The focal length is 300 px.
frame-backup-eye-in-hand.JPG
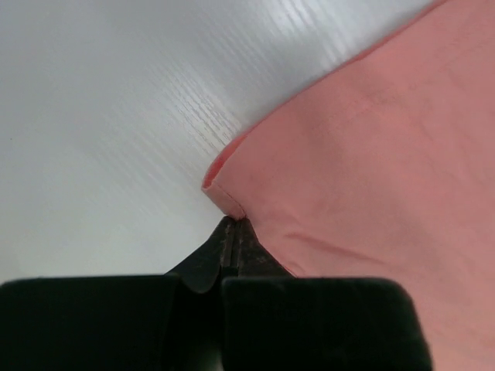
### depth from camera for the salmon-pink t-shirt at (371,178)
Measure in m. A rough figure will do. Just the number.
0.16

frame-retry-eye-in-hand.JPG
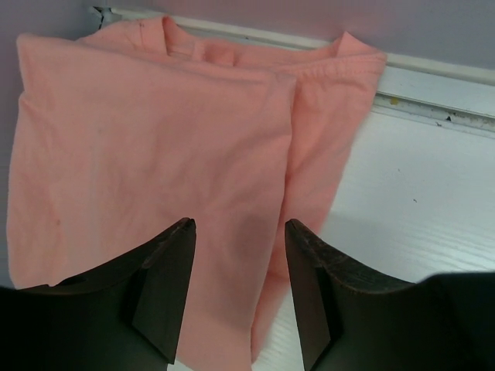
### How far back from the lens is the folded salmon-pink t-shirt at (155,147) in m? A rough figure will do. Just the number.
0.21

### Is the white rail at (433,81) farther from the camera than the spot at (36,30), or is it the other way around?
spot at (36,30)

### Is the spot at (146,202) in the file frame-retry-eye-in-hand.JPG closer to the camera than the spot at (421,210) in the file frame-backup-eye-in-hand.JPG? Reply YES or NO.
NO

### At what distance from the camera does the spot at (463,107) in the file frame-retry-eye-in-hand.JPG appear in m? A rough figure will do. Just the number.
0.20

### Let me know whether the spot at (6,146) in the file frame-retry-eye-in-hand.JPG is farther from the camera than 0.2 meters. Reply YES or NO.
YES

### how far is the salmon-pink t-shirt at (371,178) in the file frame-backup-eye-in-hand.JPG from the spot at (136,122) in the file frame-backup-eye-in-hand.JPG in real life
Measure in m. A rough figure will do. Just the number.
0.13

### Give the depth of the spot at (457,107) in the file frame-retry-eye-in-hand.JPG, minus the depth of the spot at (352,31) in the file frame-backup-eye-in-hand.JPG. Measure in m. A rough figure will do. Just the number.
0.06

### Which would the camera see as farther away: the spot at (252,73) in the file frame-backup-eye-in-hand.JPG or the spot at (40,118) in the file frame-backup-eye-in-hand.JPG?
spot at (40,118) in the file frame-backup-eye-in-hand.JPG

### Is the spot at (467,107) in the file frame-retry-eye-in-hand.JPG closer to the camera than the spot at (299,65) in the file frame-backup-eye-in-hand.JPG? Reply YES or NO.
NO

